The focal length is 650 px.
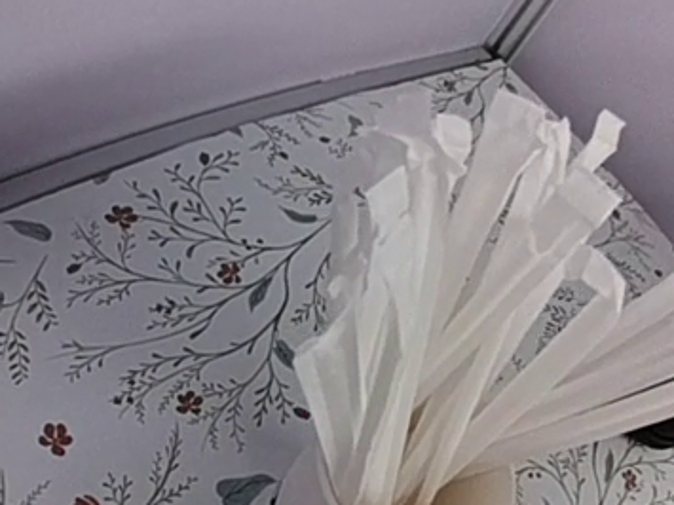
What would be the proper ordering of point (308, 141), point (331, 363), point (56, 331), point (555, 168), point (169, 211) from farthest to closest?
point (308, 141) → point (169, 211) → point (56, 331) → point (555, 168) → point (331, 363)

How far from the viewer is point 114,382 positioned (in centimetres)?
32.1

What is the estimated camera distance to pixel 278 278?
401 mm

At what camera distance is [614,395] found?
213 mm

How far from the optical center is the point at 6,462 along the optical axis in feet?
0.896

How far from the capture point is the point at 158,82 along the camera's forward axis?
0.418 m

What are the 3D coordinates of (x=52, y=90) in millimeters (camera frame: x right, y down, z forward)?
(-169, -98, 354)

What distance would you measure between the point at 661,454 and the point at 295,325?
12.14 inches

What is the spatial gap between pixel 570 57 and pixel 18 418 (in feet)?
2.201

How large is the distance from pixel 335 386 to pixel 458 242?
64 mm

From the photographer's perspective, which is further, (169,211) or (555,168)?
(169,211)

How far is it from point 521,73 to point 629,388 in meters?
0.618

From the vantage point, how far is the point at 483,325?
8.01 inches

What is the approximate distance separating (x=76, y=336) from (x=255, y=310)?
0.352 ft

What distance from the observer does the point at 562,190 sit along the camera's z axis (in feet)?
0.566

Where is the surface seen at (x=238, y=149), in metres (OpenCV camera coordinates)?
(-0.070, -0.074, 0.455)

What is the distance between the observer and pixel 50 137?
38.4 centimetres

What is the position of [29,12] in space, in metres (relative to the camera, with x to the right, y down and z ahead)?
(-0.159, -0.127, 0.296)

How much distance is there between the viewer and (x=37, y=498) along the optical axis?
269 mm

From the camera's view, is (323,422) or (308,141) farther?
(308,141)

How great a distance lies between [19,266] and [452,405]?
0.819 ft

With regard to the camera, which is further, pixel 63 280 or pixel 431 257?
pixel 63 280

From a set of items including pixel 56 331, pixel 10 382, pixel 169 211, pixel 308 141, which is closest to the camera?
pixel 10 382
